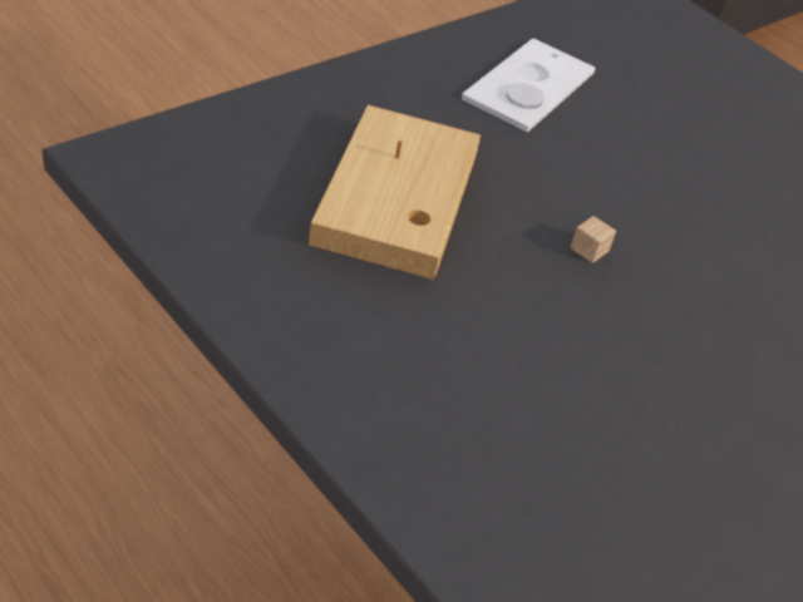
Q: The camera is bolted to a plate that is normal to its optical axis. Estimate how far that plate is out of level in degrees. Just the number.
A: 46
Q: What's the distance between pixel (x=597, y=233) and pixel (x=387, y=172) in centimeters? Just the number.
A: 22
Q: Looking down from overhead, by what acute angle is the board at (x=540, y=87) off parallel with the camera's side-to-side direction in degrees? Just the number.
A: 56
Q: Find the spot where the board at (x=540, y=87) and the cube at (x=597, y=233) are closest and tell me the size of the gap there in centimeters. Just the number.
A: 18
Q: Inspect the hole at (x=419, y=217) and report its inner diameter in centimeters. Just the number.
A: 2
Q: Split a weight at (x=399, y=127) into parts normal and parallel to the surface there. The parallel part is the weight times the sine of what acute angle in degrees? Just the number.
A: 0
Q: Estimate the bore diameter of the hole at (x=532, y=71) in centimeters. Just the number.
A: 4
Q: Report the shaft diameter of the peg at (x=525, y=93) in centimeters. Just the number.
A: 4
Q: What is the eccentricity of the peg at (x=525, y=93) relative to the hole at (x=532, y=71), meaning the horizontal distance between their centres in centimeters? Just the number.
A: 6
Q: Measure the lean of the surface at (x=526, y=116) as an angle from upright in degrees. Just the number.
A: 89
